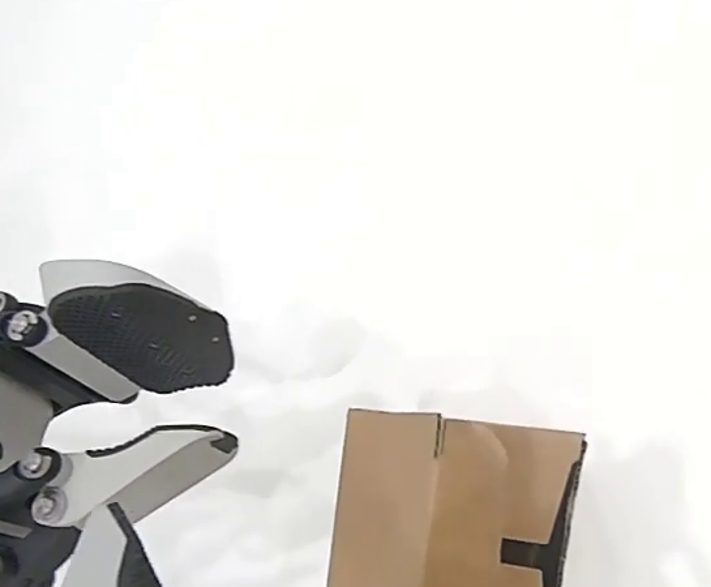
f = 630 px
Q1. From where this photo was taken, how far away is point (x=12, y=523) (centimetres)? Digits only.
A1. 18.4

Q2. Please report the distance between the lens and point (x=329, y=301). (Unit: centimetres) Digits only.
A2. 33.5

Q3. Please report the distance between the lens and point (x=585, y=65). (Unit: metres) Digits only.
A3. 0.321

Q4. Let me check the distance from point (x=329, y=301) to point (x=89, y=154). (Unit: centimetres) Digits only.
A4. 17.1

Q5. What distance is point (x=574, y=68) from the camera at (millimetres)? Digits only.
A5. 322

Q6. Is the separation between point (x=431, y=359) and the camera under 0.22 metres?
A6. no

